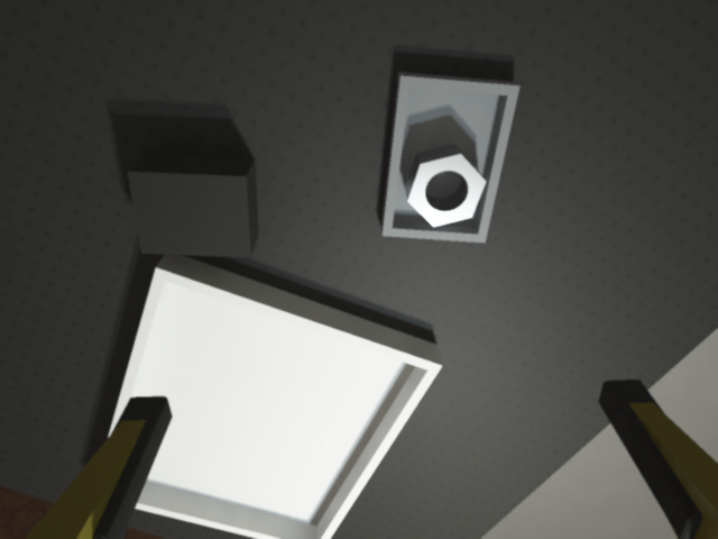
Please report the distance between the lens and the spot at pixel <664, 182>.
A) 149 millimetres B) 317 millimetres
B)
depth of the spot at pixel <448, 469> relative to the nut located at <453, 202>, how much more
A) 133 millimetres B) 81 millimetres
A)
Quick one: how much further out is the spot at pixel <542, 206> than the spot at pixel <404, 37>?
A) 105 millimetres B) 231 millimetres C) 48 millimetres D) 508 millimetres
C)
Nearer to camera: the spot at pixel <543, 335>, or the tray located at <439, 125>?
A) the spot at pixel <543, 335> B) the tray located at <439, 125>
B)
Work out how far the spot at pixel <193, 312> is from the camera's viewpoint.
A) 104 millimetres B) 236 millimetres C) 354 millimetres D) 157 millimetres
C)
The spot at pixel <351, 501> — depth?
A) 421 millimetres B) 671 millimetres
A)
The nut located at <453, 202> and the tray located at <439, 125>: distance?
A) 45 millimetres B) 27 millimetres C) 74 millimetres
A)
